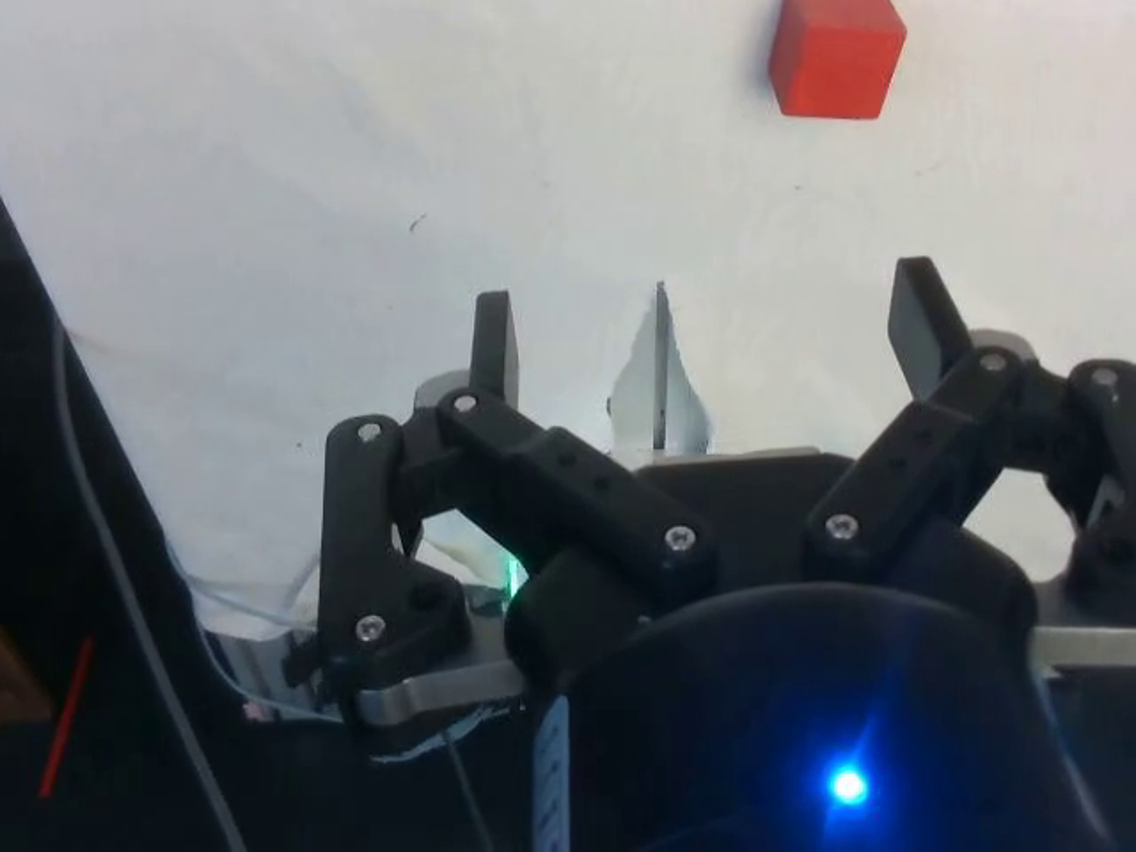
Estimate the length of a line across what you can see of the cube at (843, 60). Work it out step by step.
Actual size ≈ 7.0 cm
Edge pixels: (767, 60), (899, 60)
Size in pixels = 899 - 767 = 132 px
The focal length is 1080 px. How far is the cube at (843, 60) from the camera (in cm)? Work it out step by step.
Distance from the camera = focal length * actual size / size in pixels = 1080 * 7.0 / 132 = 57.3 cm
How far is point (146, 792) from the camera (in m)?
1.030
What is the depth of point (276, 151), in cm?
60.5
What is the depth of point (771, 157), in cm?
61.9
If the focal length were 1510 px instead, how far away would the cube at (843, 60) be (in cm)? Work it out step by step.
Distance from the camera = focal length * actual size / size in pixels = 1510 * 7.0 / 132 = 80.1 cm
